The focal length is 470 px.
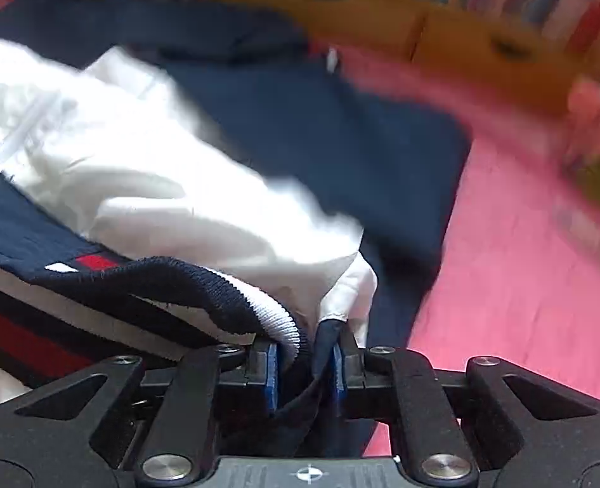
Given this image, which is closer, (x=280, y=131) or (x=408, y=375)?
(x=408, y=375)

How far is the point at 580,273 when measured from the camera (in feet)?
1.088

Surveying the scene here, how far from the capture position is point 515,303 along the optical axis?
0.299 metres

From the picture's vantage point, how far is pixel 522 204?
38.1 cm

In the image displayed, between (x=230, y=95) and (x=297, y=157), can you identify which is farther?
(x=230, y=95)

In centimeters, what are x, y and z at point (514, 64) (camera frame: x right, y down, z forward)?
(26.0, -21.5, 50.5)

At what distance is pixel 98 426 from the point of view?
0.216ft

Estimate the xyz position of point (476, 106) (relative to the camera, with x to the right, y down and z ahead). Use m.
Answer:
(0.193, -0.149, 0.478)

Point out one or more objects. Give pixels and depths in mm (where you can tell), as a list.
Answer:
- pink tabletop [521, 261]: 329 mm
- red-and-white striped ribbed hem [39, 299]

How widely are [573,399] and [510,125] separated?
1.507 ft

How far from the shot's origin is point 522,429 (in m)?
0.063

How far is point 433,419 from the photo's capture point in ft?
0.227

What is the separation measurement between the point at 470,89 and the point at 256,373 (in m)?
0.506

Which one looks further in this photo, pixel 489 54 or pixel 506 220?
pixel 489 54

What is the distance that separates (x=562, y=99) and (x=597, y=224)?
222 mm

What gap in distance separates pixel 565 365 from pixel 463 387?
23.2cm

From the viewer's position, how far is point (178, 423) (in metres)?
0.068

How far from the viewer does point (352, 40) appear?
529 mm
